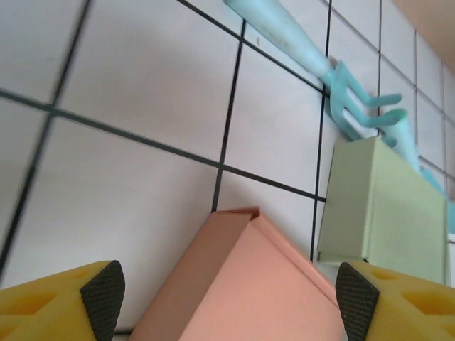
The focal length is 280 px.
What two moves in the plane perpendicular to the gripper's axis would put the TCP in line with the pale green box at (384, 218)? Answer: Right by 0.124 metres, then down by 0.059 metres.
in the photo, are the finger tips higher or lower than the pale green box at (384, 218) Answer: Lower.
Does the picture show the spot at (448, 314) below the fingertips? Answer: Yes.
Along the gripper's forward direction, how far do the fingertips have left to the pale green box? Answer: 0.114 metres.
